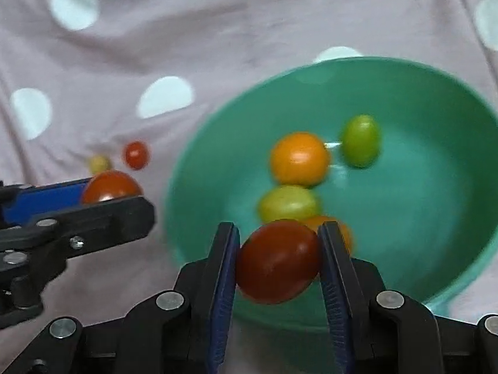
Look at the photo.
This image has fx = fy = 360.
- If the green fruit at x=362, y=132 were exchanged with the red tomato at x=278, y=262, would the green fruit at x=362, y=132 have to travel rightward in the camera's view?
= no
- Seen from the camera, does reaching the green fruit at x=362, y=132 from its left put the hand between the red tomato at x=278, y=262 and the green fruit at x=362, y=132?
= yes
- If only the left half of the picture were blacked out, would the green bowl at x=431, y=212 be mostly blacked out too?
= no
